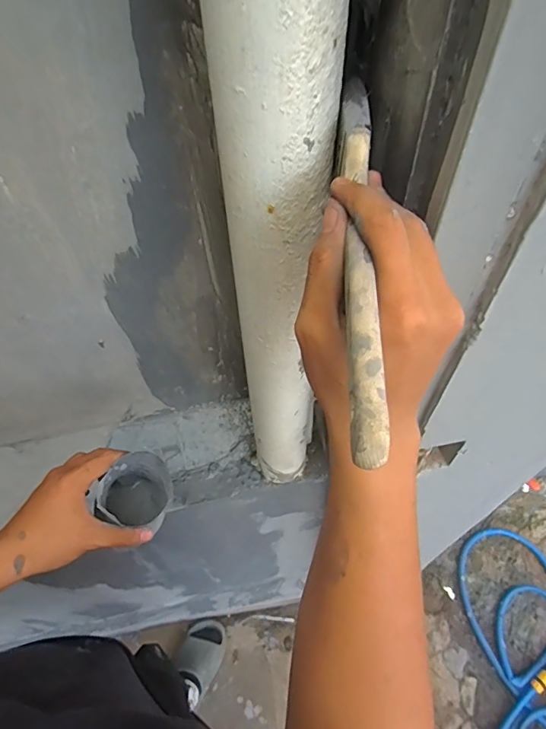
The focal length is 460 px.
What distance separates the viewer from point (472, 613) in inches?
52.39

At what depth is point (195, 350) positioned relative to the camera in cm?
62.9

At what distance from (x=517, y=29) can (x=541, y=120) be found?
4.4cm

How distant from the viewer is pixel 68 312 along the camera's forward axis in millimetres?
524

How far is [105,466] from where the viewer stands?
458 millimetres

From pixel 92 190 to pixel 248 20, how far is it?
0.253 metres

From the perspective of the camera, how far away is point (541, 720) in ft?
3.969

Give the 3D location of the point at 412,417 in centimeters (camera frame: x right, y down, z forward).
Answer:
(7.8, 3.0, 25.6)

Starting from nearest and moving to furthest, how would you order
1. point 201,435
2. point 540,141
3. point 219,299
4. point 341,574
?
point 540,141 < point 341,574 < point 219,299 < point 201,435

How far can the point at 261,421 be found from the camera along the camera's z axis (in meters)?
0.573

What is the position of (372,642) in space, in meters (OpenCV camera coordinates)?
(0.058, 0.161, 0.266)

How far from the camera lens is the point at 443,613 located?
4.433ft

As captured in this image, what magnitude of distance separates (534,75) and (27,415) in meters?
0.690

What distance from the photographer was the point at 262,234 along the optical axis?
0.310 m

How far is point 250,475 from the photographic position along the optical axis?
2.384 ft

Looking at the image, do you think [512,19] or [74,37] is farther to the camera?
[74,37]

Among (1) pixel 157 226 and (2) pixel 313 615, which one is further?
(1) pixel 157 226

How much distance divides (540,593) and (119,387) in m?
1.388

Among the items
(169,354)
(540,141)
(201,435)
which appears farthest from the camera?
(201,435)

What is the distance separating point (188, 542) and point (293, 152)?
0.784 metres

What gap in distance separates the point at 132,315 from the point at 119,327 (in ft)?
0.094

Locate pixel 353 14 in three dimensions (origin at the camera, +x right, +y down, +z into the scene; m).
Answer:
(0.042, -0.182, 0.238)

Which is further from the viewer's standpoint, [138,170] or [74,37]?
[138,170]
